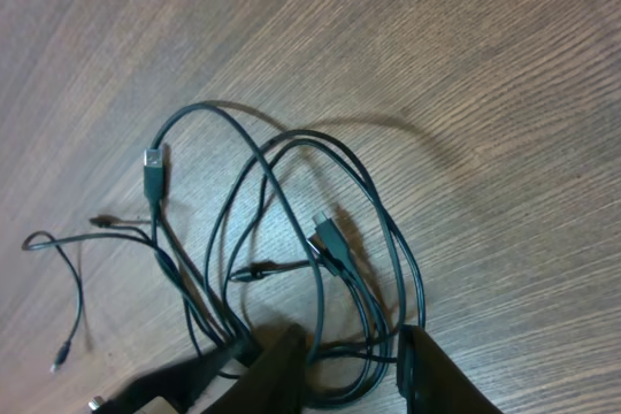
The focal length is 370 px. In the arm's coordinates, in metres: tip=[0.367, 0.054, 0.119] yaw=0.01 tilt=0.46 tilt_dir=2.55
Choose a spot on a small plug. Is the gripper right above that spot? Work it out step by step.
Small plug: at (64, 349)
Where the gripper would land: (442, 231)
Gap right in the picture ≈ -0.392 m
Gap up in the picture ≈ -0.171 m
Picture right, in the arm's axes = (cos(yaw), sin(yaw)) = (cos(0.01), sin(0.01)) = (1.000, 0.010)
Picture up, in the arm's axes = (-sin(yaw), cos(yaw)) = (-0.010, 1.000)
Move = gap right * picture right + gap up * picture up = -0.392 * (1.000, 0.010) + (-0.171) * (-0.010, 1.000) = (-0.390, -0.175) m
New position = tip + move = (0.367, 0.054) + (-0.390, -0.175) = (-0.023, -0.121) m
Distance to move = sqrt((-0.390)^2 + (-0.175)^2) = 0.427 m
Lined up (within 0.02 m)? 0.427 >= 0.02, so no
